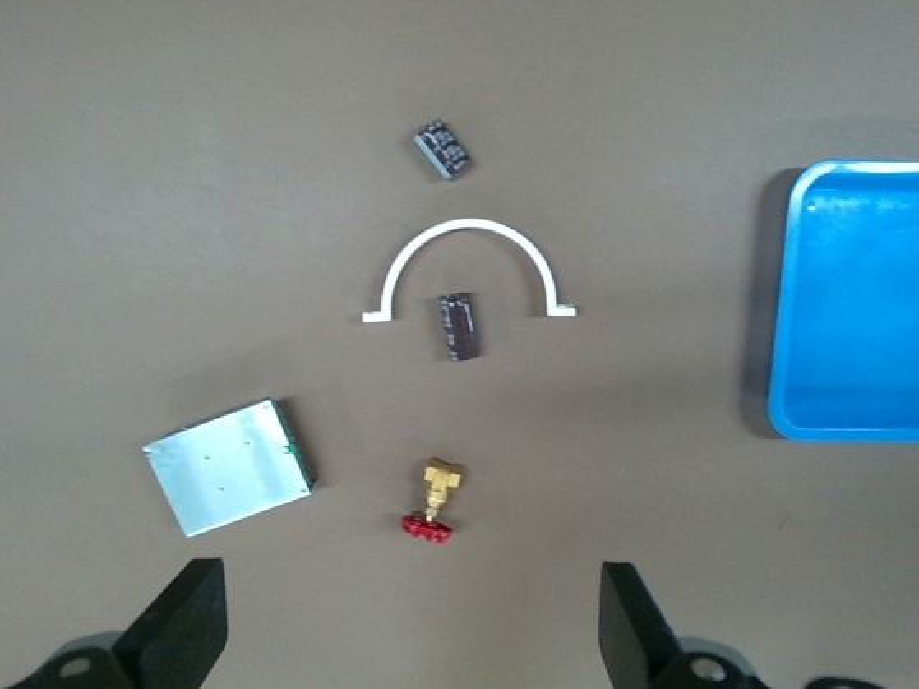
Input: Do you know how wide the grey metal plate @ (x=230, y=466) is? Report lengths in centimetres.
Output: 13.2 centimetres
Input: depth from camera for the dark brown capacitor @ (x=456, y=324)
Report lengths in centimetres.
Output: 59.6 centimetres
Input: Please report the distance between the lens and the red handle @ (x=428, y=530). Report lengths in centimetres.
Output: 61.5 centimetres
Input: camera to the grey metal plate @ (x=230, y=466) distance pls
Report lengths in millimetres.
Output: 598 millimetres
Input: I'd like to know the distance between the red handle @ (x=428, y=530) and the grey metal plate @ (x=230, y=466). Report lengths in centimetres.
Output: 19.7 centimetres
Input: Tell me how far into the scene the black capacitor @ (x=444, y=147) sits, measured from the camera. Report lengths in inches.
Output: 22.3 inches
